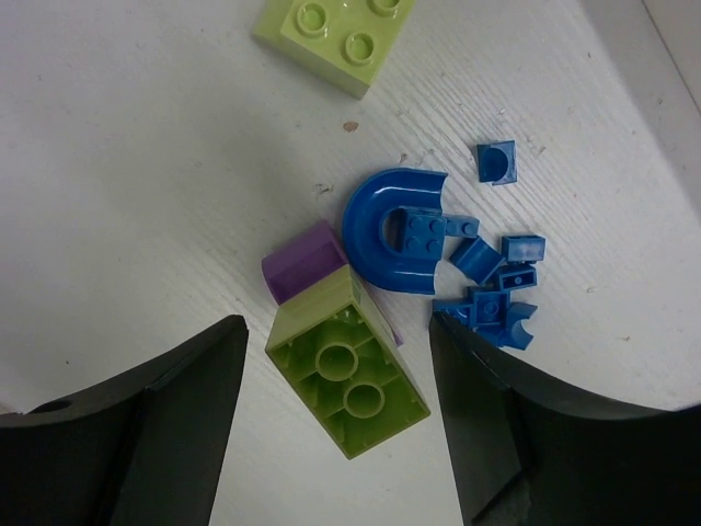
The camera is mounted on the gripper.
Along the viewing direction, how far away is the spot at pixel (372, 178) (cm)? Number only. 16.7
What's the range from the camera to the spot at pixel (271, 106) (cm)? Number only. 16.7
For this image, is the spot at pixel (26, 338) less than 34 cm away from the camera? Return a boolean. True
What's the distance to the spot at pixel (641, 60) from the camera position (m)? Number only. 0.169
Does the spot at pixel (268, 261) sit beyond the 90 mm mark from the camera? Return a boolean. True
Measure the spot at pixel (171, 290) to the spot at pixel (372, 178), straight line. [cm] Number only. 9.8
